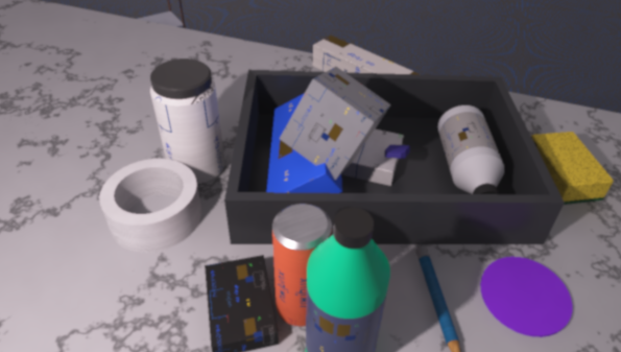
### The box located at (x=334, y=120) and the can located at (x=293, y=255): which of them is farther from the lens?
the box

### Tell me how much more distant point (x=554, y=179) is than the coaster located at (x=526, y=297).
4.2 inches

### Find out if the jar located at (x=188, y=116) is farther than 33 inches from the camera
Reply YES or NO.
NO

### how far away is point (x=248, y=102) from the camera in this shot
26.8 inches

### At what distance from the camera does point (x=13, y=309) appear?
21.5 inches

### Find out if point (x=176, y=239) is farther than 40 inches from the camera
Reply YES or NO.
NO

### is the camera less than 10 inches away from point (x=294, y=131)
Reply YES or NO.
NO

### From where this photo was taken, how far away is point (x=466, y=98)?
29.8 inches

